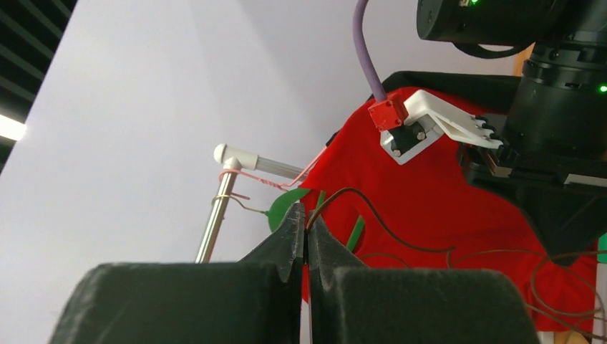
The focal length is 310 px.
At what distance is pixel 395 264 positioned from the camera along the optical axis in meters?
0.480

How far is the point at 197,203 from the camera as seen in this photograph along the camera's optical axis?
57.2 cm

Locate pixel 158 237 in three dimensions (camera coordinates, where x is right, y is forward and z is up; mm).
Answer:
(-270, 552, -112)

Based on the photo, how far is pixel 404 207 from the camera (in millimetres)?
416

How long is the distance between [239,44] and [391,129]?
52.1cm

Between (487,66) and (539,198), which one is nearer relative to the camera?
(539,198)

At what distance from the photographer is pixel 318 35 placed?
0.658 m

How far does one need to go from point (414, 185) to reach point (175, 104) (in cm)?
46.1

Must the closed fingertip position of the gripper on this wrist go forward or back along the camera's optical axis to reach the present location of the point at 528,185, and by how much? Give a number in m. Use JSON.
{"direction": "forward", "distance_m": 0.041}

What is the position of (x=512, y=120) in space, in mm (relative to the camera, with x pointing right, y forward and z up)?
(133, 200, 36)

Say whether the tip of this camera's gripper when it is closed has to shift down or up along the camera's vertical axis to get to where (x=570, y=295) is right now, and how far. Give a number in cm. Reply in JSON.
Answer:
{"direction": "down", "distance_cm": 14.5}

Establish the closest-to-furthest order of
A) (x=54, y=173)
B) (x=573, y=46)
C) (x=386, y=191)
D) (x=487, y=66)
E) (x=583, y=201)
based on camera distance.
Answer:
1. (x=573, y=46)
2. (x=583, y=201)
3. (x=386, y=191)
4. (x=54, y=173)
5. (x=487, y=66)

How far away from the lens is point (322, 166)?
0.380m

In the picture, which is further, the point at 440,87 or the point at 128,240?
the point at 128,240

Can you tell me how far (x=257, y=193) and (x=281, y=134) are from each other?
0.167 meters

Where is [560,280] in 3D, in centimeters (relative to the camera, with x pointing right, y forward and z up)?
(35.1, 42.6, -14.7)

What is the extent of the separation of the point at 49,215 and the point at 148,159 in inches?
7.25

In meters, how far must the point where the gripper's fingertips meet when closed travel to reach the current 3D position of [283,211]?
0.288

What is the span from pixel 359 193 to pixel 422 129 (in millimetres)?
188

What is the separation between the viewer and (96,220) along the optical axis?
538 millimetres

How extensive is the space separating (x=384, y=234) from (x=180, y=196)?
0.370 meters

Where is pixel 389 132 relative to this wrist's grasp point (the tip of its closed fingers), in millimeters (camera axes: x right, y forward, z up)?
(56, 61, 47)

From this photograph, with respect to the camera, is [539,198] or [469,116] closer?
[539,198]

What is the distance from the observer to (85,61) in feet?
1.868

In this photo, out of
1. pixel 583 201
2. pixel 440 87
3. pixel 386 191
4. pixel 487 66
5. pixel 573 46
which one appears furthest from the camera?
pixel 487 66

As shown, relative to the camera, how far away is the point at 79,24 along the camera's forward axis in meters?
0.576

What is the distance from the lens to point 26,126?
1.763ft
